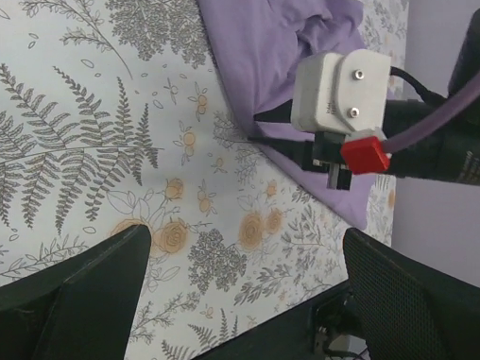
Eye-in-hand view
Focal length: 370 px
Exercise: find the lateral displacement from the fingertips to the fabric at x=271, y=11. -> right: 25 mm
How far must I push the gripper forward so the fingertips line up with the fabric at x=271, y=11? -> 305 mm
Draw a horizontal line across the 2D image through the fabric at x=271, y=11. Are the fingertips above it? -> no
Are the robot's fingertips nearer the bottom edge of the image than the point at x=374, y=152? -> yes
